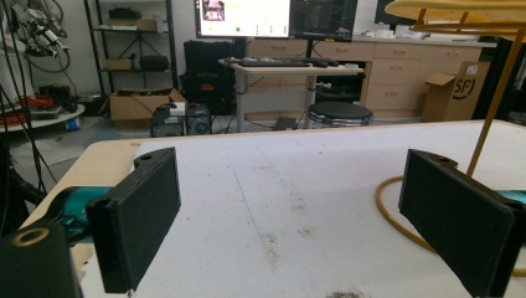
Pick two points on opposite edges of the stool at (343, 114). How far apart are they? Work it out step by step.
Actual size ≈ 30.4 cm
Opposite edges: (309, 114), (372, 114)
Size in pixels = 372 − 309 = 63 px
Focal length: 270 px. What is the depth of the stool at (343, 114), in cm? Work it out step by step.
Distance from the camera = focal length × actual size / size in pixels = 270 × 30.4 / 63 = 130.3 cm
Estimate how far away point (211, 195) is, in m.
0.309
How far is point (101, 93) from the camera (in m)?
2.793
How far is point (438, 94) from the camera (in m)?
2.791
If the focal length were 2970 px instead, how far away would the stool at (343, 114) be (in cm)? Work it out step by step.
Distance from the camera = focal length × actual size / size in pixels = 2970 × 30.4 / 63 = 1433.1 cm
